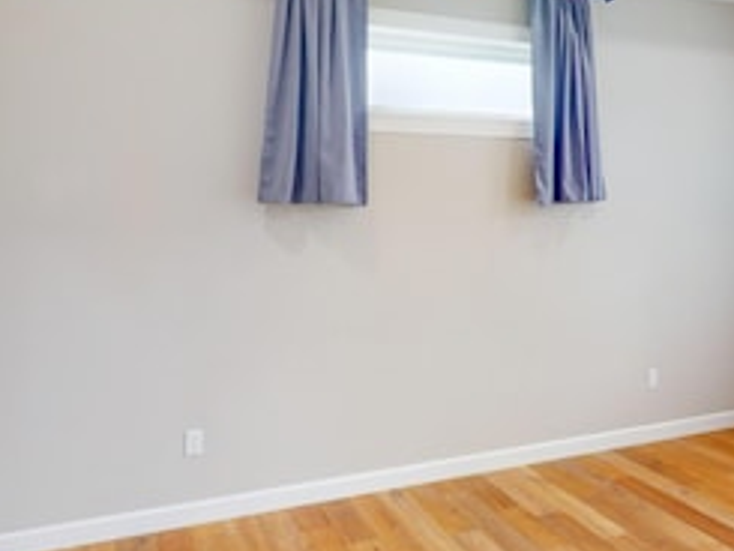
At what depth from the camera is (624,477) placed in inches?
140

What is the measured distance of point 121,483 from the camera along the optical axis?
3057 millimetres

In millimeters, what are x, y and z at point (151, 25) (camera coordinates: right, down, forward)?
(-863, -1027, 2977)

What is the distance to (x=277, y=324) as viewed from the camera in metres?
3.25

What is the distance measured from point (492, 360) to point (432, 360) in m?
0.35

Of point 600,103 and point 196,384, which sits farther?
point 600,103

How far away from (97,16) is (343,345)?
173cm

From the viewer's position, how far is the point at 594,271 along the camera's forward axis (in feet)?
12.8

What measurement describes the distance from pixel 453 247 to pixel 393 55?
3.23 feet

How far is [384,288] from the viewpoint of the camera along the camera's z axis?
11.2ft

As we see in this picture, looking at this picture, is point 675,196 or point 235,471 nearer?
point 235,471

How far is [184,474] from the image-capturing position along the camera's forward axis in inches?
124

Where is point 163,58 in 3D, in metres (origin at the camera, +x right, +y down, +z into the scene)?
(-0.82, -0.90, 3.00)

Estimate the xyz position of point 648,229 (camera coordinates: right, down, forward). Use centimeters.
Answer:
(166, -27, 402)

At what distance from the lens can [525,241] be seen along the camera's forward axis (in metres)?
3.71

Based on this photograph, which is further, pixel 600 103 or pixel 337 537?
pixel 600 103

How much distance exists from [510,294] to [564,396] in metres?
0.68

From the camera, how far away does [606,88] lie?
3.86 meters

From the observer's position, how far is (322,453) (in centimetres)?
336

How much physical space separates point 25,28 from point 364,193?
1468 millimetres

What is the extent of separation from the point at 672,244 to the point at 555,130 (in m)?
1.12
